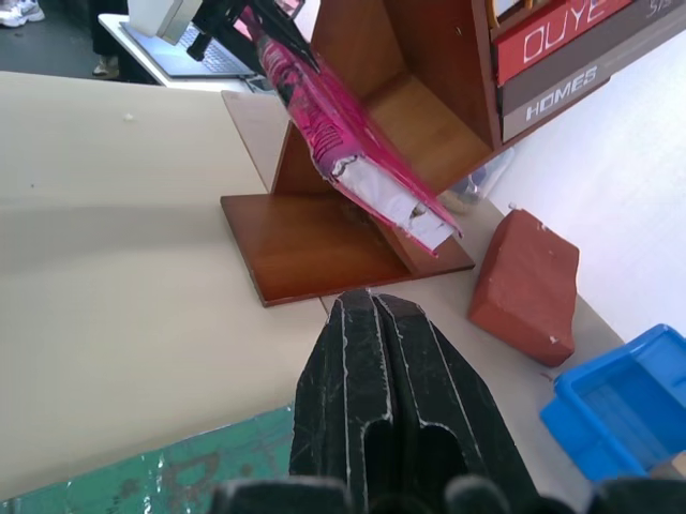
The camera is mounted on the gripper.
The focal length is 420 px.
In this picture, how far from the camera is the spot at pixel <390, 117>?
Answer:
45.1 cm
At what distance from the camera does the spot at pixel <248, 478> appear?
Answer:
26.8 cm
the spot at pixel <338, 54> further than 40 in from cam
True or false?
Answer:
false
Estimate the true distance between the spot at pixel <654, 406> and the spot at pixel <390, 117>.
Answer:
42.5 cm
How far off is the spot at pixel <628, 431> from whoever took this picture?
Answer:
43.6 cm
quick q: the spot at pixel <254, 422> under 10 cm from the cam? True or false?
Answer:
false
